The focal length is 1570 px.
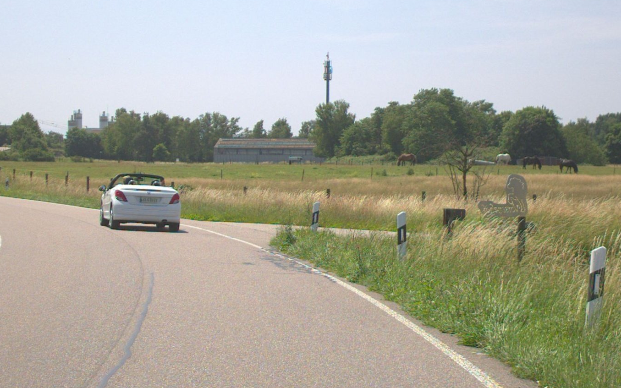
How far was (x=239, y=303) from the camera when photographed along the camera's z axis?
19.7 metres

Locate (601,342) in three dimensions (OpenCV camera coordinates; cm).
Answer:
(233, 119, 1258)

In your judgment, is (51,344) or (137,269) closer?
(51,344)

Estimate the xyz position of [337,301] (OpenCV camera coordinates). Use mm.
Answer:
(353, 1415, 20821)

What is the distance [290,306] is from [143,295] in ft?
7.73

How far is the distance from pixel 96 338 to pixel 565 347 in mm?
4957

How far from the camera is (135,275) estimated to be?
25.3 meters

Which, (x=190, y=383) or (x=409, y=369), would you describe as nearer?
(x=190, y=383)

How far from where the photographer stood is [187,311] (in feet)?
61.1

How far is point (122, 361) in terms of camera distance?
1354cm

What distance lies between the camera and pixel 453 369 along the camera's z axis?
13308 millimetres

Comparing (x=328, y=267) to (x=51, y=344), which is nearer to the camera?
(x=51, y=344)

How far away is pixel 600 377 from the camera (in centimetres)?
1120

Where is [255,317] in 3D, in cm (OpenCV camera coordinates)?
(-63, 140, 1801)

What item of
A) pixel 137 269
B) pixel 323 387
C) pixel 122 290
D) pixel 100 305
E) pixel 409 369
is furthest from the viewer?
pixel 137 269

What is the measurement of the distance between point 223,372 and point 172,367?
543 mm

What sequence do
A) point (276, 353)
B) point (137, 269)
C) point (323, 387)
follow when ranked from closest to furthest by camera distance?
point (323, 387), point (276, 353), point (137, 269)

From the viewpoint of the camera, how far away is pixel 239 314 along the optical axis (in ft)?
59.7

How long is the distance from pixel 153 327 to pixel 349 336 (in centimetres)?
211

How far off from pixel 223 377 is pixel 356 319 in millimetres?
5712

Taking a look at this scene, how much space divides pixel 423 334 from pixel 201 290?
5.84m

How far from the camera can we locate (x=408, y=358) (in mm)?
14220

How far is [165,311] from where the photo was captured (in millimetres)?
18561
